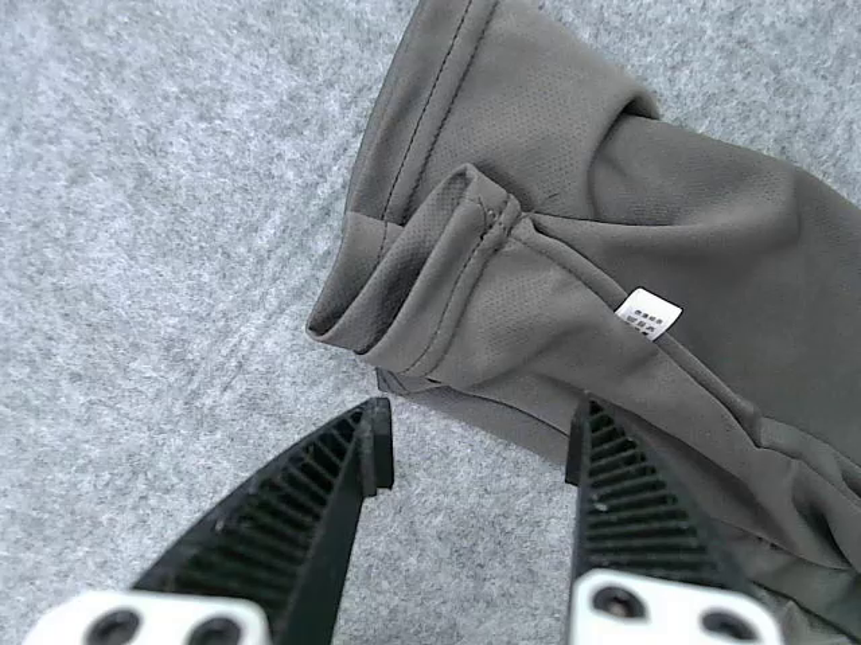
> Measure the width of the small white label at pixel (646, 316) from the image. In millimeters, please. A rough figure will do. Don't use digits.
eleven millimetres
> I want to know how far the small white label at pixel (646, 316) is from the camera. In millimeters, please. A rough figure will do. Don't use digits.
one hundred eighty-four millimetres
